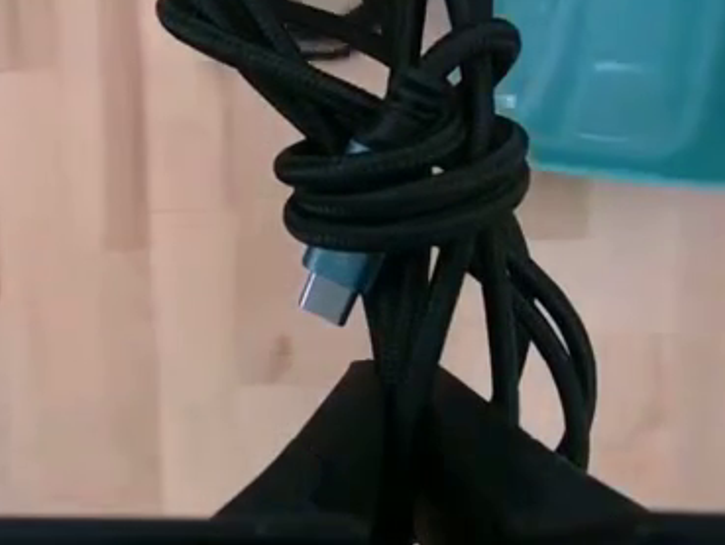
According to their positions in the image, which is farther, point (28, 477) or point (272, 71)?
point (28, 477)

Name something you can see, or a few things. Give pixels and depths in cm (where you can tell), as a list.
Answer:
- elongated black USB-C cable [405,176]
- silver plug [331,290]: 9.3 cm

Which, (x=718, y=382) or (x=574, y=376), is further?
(x=718, y=382)

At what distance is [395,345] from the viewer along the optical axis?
9.4 centimetres

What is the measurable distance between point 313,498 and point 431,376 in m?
0.035

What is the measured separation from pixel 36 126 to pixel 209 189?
0.333 ft

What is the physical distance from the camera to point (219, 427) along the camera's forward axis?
35.2 centimetres

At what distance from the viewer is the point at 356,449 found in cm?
7.1

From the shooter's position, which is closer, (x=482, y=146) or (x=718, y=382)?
(x=482, y=146)

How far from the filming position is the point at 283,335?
1.129 ft

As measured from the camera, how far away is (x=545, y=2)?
318mm

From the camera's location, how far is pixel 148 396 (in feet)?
1.153

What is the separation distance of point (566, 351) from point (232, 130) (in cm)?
25.5

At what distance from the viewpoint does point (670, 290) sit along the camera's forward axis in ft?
1.096

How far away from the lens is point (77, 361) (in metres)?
0.350

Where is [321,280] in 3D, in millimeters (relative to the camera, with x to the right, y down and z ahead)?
(-6, 1, 93)

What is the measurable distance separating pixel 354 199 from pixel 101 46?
0.977ft

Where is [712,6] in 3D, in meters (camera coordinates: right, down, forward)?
(0.166, -0.126, 0.315)
